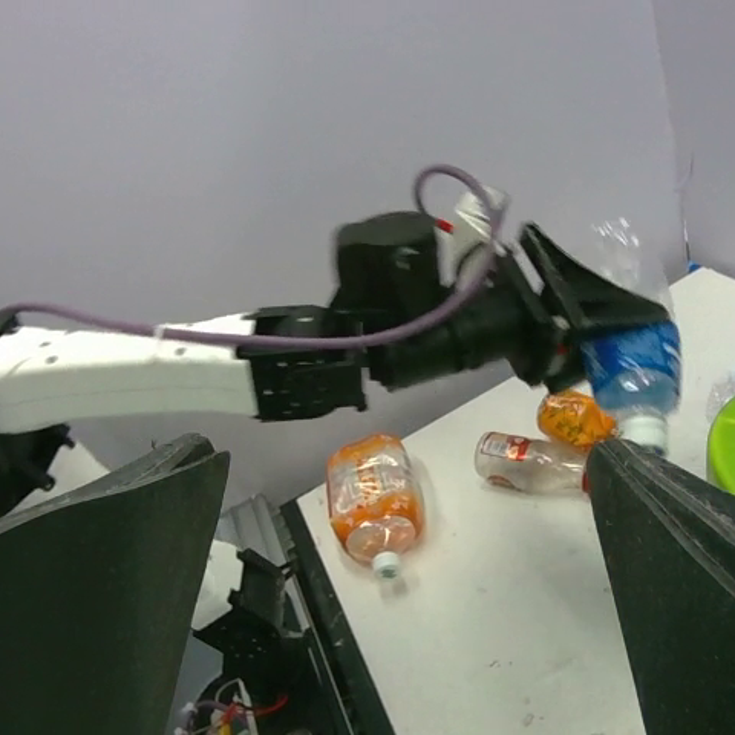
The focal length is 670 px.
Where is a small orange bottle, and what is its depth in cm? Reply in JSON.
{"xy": [375, 498], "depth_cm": 75.7}
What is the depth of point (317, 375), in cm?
44.1
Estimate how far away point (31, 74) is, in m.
0.616
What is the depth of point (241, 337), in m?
0.439
